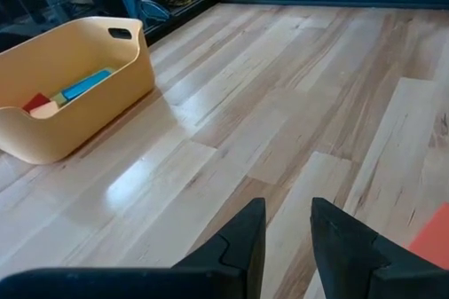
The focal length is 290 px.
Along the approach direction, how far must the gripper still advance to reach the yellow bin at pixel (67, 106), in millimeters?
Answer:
191 millimetres forward.
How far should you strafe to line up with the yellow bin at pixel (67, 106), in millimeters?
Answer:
That's 208 millimetres left.
